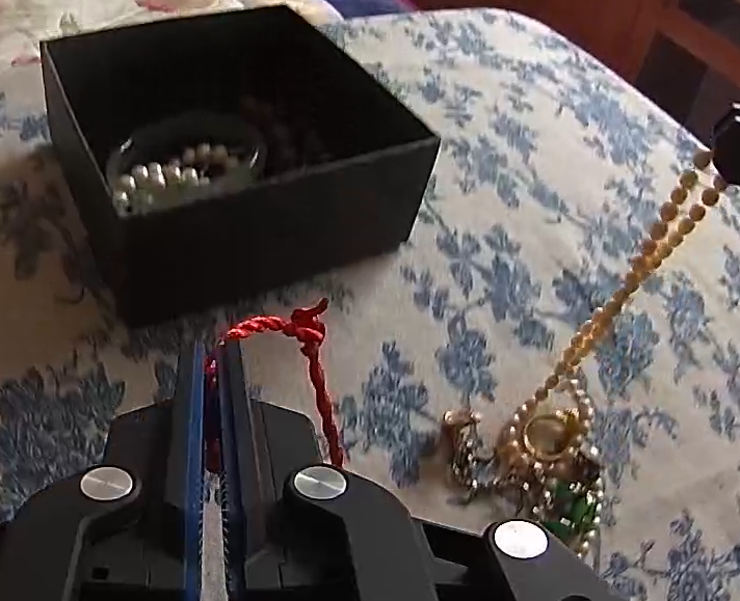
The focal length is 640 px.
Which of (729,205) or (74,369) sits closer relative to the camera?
(74,369)

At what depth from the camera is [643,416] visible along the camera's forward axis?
0.247 meters

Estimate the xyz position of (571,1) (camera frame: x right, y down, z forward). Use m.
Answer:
(0.518, -0.678, 1.367)

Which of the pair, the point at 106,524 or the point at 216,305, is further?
the point at 216,305

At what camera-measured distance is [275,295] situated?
0.249 metres

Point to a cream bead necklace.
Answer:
(623, 298)

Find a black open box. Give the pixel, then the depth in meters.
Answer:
(243,158), 0.272 meters

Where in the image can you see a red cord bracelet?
(313, 345)

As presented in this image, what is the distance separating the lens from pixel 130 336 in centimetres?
22.0

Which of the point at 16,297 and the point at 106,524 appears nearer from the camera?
the point at 106,524

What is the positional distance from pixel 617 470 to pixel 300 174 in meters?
0.163

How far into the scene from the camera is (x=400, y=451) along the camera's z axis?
216mm

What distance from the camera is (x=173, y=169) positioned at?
241 mm

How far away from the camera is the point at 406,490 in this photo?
207 mm

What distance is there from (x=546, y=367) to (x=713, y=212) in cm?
19.7

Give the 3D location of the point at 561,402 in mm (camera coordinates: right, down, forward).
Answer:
(77, 41, 244)

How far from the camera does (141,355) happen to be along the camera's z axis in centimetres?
21.6

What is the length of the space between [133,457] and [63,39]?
229 mm

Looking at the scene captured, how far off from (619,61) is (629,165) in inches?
44.89

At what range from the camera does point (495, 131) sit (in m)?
0.363
